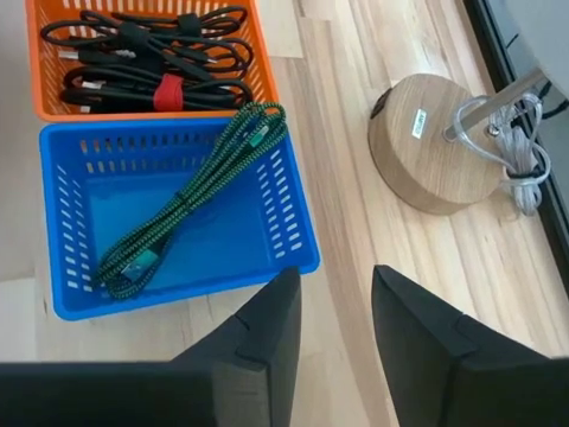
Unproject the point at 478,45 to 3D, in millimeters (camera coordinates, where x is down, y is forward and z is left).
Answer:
(-213, 473, -246)

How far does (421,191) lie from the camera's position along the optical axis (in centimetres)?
33.9

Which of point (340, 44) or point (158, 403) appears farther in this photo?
point (340, 44)

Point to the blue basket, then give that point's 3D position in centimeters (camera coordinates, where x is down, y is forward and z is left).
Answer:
[296, 239], at (1.8, 26.7, -0.9)

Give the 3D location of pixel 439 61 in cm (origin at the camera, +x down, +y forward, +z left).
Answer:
(-17.9, 44.1, -18.2)

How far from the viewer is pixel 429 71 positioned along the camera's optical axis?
43.0 cm

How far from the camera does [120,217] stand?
0.28 meters

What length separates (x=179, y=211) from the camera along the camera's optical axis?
10.13 inches

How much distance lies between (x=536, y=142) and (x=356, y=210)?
0.772 feet

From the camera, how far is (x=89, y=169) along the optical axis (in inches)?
10.61

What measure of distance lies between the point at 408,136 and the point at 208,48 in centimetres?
18.7

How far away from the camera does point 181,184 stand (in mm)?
298

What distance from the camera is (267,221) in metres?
0.30

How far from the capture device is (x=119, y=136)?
0.25 meters

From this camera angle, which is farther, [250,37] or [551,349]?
[551,349]

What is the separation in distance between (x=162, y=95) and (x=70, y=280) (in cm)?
13.4

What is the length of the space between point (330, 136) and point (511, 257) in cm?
22.7

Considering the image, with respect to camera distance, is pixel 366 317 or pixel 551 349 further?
pixel 551 349
